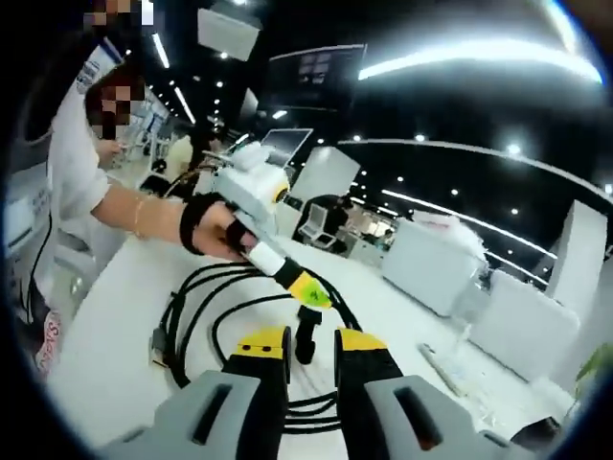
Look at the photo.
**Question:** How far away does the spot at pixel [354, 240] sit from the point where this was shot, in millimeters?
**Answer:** 3469 mm

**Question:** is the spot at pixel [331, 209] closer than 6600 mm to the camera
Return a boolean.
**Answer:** True

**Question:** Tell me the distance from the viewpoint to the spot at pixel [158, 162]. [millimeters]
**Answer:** 1470 mm

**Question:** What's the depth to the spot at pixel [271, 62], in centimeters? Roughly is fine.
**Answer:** 82 cm

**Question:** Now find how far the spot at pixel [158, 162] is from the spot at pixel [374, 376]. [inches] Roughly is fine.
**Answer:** 89 in

